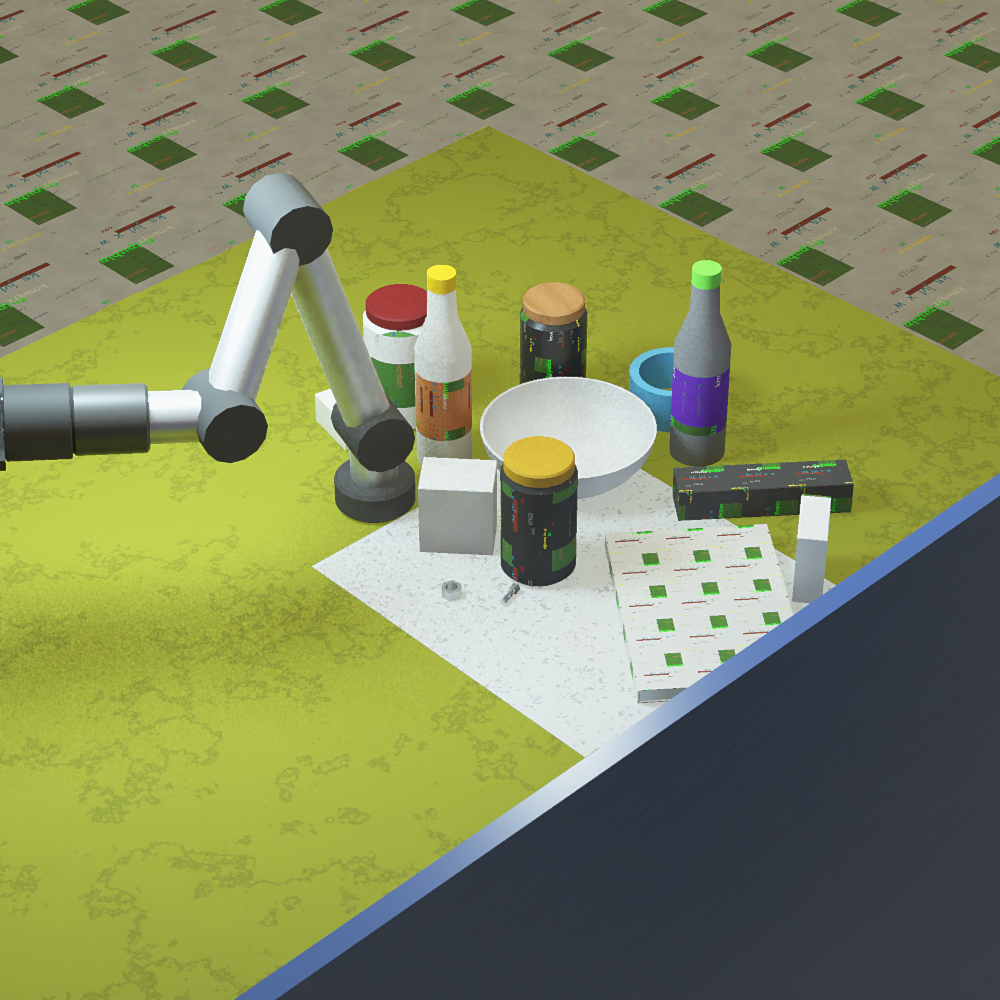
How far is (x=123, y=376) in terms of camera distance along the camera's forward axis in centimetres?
291.6

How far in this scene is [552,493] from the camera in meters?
2.536

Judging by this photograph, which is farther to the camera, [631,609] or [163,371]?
[163,371]

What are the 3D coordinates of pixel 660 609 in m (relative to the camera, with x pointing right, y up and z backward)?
(0.159, -0.108, -2.556)

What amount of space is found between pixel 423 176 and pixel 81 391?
37.63 inches

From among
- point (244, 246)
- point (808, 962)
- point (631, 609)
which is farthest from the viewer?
point (244, 246)

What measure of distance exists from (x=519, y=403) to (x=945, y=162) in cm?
263.4

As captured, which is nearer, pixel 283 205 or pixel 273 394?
pixel 283 205

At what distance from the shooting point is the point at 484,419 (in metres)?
2.743

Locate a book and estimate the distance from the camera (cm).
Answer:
(692,600), 256.7 cm

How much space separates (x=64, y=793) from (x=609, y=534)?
24.77 inches

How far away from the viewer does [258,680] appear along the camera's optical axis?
8.190ft

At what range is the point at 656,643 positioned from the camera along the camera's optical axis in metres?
2.514

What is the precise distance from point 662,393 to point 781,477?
18.3 cm

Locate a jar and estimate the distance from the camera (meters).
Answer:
[538, 511], 2.546 meters

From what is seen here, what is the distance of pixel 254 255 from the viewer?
2.460m

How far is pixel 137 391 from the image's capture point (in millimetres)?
2427

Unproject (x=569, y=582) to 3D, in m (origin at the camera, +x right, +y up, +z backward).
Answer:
(0.070, -0.083, -2.616)

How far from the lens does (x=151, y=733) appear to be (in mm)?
2436
